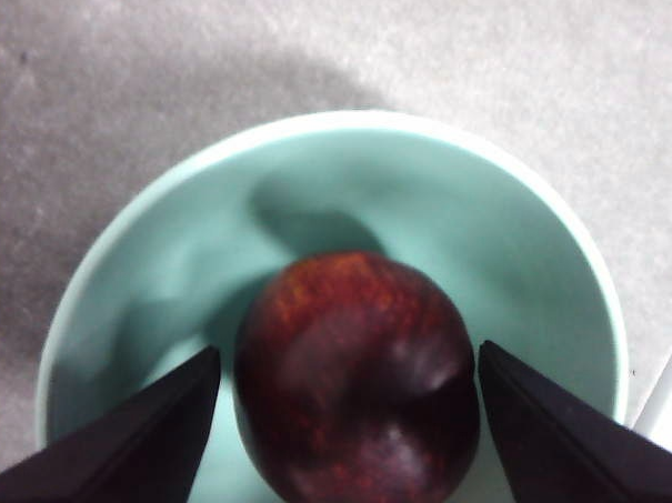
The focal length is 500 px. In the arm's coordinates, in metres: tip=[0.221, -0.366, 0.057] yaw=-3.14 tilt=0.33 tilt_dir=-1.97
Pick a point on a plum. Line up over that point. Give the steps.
Plum: pixel (358, 378)
Spot straight below the gripper: (355, 358)
Error right in the image ≈ -0.002 m
Error up in the image ≈ 0.004 m
Image right, in the arm's axes = (cos(yaw), sin(yaw)) = (cos(-3.14), sin(-3.14)) = (-1.000, -0.002)
Image up, in the arm's axes = (-sin(yaw), cos(yaw)) = (0.002, -1.000)
Move = error right × image right + error up × image up = -0.002 × (-1.000, -0.002) + 0.004 × (0.002, -1.000) = (0.002, -0.004) m
Goal = tip + move = (0.221, -0.366) + (0.002, -0.004) = (0.223, -0.370) m
Length of the move = √(0.002² + (-0.004)²) = 0.004 m
Lined up already (within 0.02 m)? 0.004 < 0.02, so yes
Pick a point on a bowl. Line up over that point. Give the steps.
Bowl: pixel (154, 259)
Spot straight below the gripper: (355, 358)
Error right in the image ≈ -0.045 m
Error up in the image ≈ 0.026 m
Image right, in the arm's axes = (cos(yaw), sin(yaw)) = (cos(-3.14), sin(-3.14)) = (-1.000, -0.002)
Image up, in the arm's axes = (-sin(yaw), cos(yaw)) = (0.002, -1.000)
Move = error right × image right + error up × image up = -0.045 × (-1.000, -0.002) + 0.026 × (0.002, -1.000) = (0.045, -0.026) m
Goal = tip + move = (0.221, -0.366) + (0.045, -0.026) = (0.266, -0.392) m
Length of the move = √(0.045² + (-0.026)²) = 0.052 m
Lined up already (within 0.02 m)? 0.052 ≥ 0.02, so no
